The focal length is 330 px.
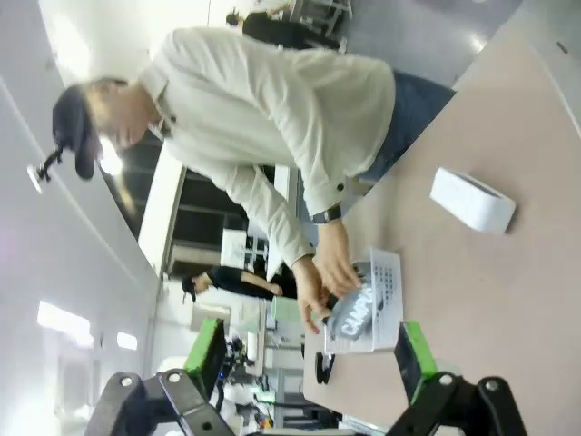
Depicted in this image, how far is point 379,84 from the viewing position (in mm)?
769

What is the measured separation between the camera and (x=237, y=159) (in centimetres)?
90.1

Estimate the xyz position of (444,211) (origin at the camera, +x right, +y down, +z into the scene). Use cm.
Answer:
(31.2, -3.4, 60.1)

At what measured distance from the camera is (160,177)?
18.545 ft

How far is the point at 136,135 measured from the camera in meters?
0.773

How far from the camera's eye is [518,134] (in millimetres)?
380

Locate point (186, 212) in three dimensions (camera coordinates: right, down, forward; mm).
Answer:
(-1844, -303, 5979)

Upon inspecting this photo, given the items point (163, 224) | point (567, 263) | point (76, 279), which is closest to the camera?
point (567, 263)

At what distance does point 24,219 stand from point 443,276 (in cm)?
317.1

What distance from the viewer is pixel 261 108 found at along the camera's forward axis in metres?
0.678

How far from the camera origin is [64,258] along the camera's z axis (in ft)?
9.777

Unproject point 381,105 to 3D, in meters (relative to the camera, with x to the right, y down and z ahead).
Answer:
(0.245, -0.313, 0.784)

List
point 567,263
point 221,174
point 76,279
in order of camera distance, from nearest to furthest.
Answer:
point 567,263 < point 221,174 < point 76,279

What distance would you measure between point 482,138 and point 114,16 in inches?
171.85

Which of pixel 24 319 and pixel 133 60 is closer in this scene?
pixel 24 319

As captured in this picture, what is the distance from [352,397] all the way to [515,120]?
0.891 m

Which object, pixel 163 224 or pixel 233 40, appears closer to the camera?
pixel 233 40

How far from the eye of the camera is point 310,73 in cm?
72.7

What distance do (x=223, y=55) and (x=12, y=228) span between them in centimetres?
273.0

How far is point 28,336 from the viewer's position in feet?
7.755

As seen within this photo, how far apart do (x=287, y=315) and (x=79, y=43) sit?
435.0 centimetres

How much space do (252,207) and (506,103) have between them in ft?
2.354
